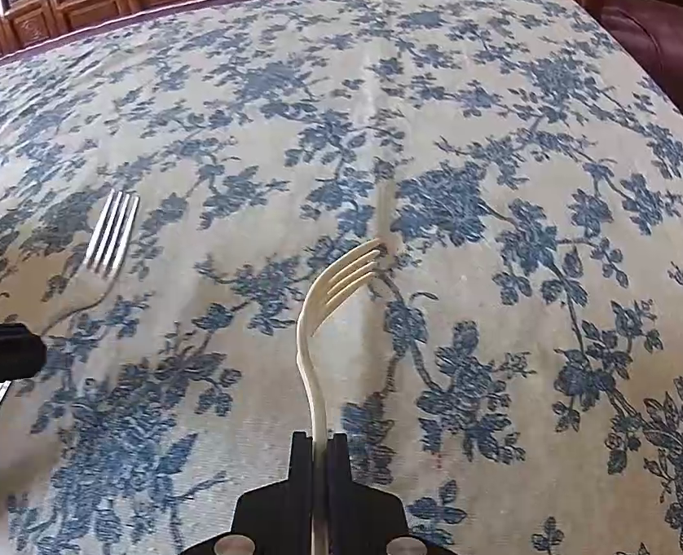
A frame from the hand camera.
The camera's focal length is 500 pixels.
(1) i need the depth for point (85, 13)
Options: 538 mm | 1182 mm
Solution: 1182 mm
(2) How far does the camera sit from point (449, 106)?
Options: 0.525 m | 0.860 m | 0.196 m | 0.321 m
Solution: 0.321 m
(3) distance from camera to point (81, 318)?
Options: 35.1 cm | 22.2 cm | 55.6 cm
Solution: 22.2 cm
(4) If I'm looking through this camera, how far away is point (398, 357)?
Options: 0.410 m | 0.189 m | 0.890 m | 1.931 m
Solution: 0.189 m
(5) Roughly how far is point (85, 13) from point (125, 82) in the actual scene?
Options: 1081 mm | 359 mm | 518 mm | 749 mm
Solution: 1081 mm
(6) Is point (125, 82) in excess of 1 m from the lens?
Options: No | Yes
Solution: No
